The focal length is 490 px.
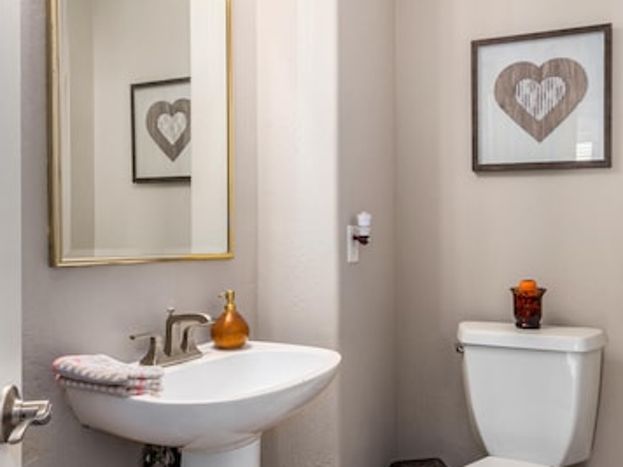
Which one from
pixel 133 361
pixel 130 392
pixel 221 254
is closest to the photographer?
pixel 130 392

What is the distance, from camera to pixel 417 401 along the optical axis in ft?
6.45

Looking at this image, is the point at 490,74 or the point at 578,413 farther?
the point at 490,74

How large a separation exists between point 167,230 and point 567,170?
139cm

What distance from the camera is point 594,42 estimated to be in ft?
5.44

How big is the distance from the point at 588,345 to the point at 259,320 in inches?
43.5

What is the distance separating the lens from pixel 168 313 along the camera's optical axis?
1374 mm

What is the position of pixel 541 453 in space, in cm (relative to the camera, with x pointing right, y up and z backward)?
(75, -72, -147)

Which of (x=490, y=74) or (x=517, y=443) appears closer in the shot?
(x=517, y=443)

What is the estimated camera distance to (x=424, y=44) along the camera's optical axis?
6.57 feet

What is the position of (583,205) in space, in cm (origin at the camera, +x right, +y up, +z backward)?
(101, 10, -168)

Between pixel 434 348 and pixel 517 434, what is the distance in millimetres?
499

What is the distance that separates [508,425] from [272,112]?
1.33m

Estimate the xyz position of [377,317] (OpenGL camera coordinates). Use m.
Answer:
(0.26, -0.33, -1.87)

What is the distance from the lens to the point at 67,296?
1.17 m

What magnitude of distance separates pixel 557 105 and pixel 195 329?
148 cm

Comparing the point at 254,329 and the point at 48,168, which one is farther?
the point at 254,329

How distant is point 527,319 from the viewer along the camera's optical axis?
158 centimetres

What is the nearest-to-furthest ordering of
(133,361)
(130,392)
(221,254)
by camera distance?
1. (130,392)
2. (133,361)
3. (221,254)

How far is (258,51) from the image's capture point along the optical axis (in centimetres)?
177

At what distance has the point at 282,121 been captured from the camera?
5.64ft

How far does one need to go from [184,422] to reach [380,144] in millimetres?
1294

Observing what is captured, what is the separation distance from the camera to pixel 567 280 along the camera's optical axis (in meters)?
1.69
